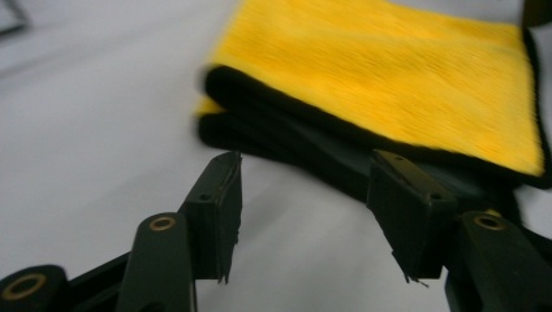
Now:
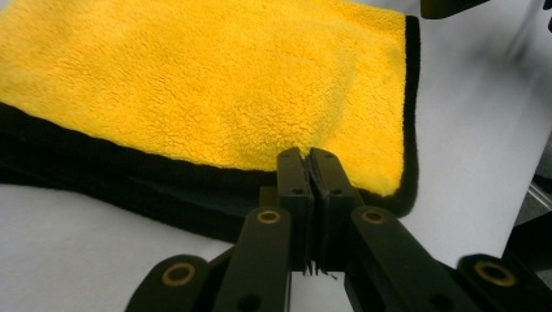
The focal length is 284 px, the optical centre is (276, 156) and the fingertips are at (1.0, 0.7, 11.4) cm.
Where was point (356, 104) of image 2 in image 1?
[491, 102]
